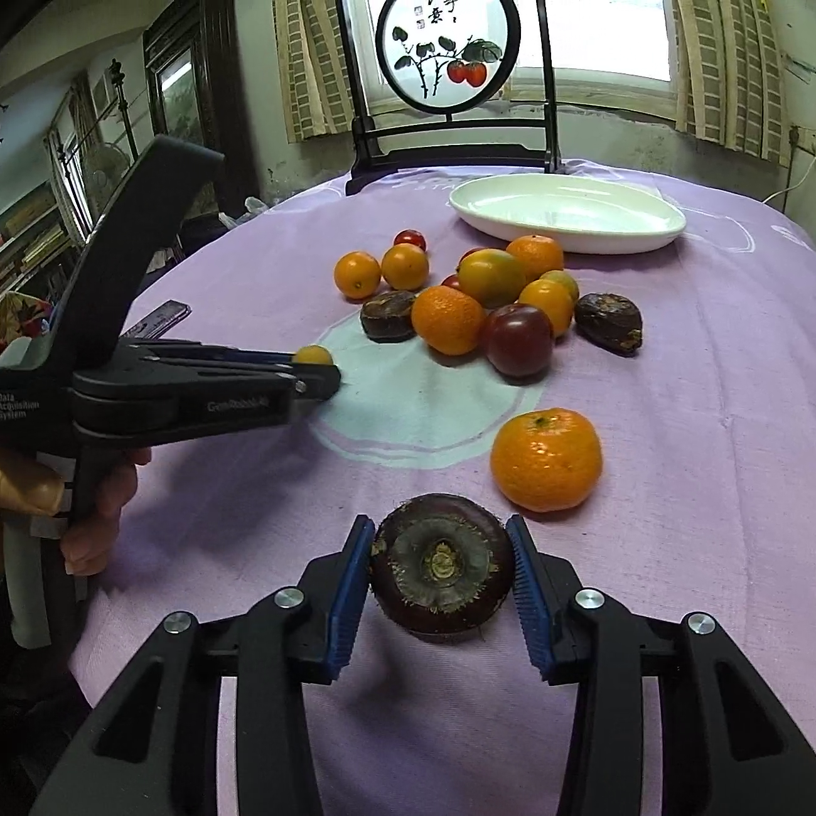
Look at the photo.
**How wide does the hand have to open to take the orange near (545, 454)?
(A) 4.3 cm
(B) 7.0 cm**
A

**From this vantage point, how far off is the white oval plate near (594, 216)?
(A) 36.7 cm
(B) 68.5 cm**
A

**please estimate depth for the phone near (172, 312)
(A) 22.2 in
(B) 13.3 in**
B

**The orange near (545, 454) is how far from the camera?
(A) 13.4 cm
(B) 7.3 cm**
A

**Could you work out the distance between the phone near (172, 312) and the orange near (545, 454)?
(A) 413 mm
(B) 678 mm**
A

